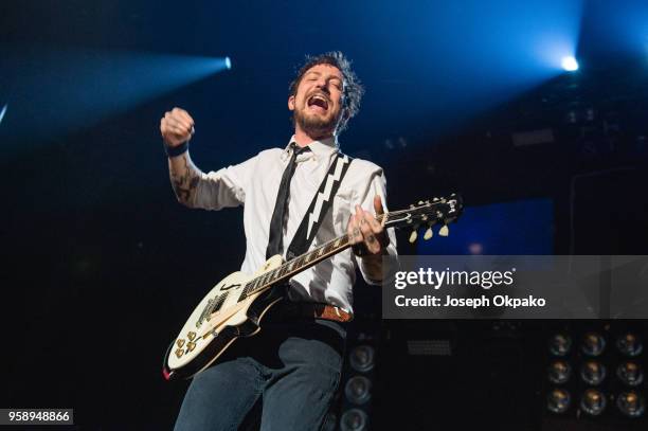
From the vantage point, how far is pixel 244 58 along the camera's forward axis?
5773mm

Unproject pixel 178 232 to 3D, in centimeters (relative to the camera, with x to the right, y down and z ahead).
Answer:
(-139, 16, 616)

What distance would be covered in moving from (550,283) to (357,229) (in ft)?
10.3

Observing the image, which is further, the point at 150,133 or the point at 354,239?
the point at 150,133

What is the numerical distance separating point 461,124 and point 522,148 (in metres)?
0.63

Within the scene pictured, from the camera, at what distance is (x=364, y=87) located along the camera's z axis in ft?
19.2

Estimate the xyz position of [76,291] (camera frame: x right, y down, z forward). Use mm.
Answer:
(-2211, 682, 5773)

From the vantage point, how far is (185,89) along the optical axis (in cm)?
582

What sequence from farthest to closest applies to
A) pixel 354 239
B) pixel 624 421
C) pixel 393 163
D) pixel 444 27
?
pixel 393 163 > pixel 444 27 > pixel 624 421 > pixel 354 239

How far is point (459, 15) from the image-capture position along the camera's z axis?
5230mm

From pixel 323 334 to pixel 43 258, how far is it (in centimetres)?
437

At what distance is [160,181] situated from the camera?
613cm

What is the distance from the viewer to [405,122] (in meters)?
6.14

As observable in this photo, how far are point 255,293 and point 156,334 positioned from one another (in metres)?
3.81

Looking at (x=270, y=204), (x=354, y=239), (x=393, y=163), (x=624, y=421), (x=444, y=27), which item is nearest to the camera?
(x=354, y=239)

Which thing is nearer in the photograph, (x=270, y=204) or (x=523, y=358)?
(x=270, y=204)

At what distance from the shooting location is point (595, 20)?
16.7 ft

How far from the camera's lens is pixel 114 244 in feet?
19.7

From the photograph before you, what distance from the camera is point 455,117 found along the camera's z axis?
604 cm

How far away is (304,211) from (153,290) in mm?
3778

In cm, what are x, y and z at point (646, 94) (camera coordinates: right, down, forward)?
(275, -103, 551)

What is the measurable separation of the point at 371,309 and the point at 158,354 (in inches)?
75.5

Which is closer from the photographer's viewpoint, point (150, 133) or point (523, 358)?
point (523, 358)
